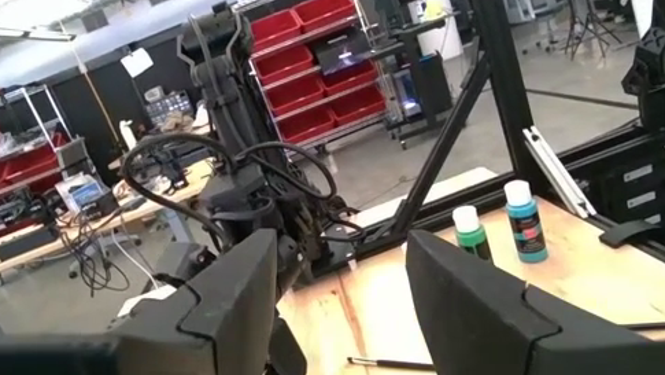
Between the spot at (x=656, y=61) and the spot at (x=52, y=4), the one closer to the camera is the spot at (x=656, y=61).
The scene depth at the spot at (x=497, y=190) is 0.73 meters.
From the lens, the spot at (x=560, y=201) is about 0.67 meters away.
The distance between the lens and the spot at (x=318, y=106) is 4.41 meters.
